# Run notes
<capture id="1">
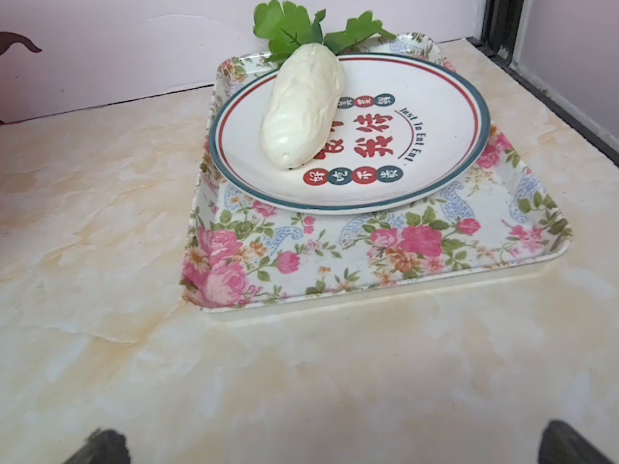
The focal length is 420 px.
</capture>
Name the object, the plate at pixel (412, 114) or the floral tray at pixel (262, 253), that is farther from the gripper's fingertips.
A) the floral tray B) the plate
B) the plate
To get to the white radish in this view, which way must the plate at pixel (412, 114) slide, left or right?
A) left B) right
A) left
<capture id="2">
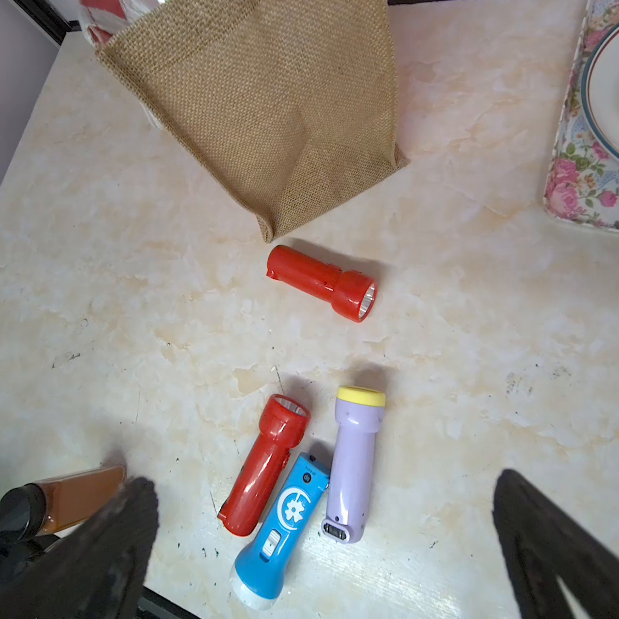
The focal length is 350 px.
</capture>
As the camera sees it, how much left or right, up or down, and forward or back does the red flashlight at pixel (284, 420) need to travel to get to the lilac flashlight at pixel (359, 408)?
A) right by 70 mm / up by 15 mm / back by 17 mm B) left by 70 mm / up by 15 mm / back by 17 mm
A) right by 70 mm / up by 15 mm / back by 17 mm
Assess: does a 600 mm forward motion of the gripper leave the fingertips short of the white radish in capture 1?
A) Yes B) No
B) No
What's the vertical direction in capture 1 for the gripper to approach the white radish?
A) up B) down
A) up
